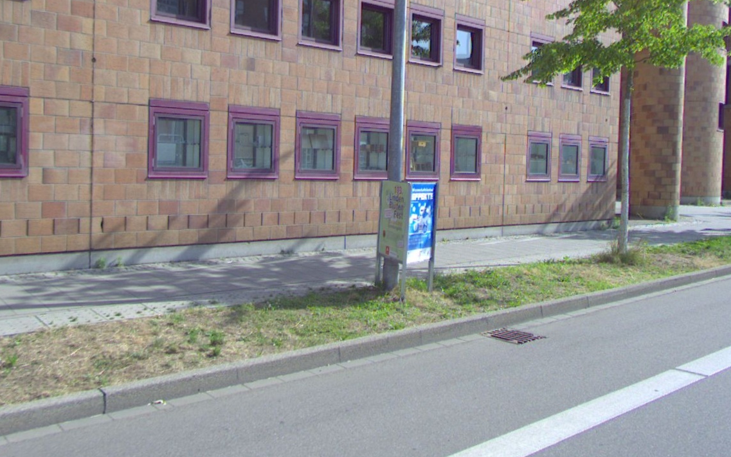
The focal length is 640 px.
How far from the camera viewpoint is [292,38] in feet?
31.1

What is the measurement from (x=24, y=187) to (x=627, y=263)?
883 cm

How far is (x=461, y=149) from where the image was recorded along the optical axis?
1293 cm

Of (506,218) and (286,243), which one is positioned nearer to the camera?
(286,243)

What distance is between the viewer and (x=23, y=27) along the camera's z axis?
22.7 feet

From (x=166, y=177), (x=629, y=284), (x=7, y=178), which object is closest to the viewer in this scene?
(x=7, y=178)

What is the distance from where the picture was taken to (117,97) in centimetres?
775

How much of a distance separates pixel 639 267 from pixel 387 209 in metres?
4.94

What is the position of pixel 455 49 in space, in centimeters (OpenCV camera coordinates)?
(190, -368, 1363)

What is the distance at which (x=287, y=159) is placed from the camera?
31.5 ft

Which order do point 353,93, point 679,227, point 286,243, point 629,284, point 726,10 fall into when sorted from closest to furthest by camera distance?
point 629,284, point 286,243, point 353,93, point 679,227, point 726,10

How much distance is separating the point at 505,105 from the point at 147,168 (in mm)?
7651

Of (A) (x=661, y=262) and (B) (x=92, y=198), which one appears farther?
(A) (x=661, y=262)

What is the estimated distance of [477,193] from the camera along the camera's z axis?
12.7 meters

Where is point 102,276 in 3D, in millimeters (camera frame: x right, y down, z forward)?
(-3068, 546, 7238)

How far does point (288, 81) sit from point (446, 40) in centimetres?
368

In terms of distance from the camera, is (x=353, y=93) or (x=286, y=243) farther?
(x=353, y=93)

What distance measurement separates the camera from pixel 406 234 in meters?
7.18

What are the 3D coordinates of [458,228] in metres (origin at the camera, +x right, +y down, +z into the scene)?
(1.74, -0.02, 12.43)

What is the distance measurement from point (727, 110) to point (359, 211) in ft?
80.0

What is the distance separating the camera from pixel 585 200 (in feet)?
50.5

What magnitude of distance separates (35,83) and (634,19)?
8872 millimetres

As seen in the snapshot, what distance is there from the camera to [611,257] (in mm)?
10869
